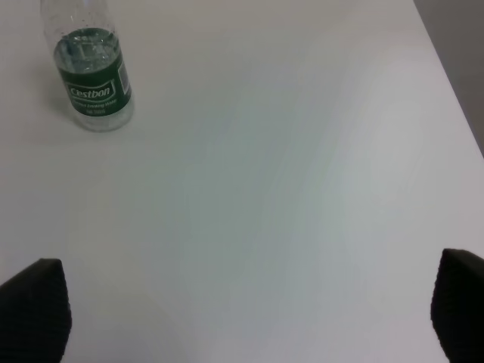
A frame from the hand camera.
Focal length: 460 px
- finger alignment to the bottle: 11.8 centimetres left and 0.7 centimetres up
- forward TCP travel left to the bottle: 29.0 centimetres
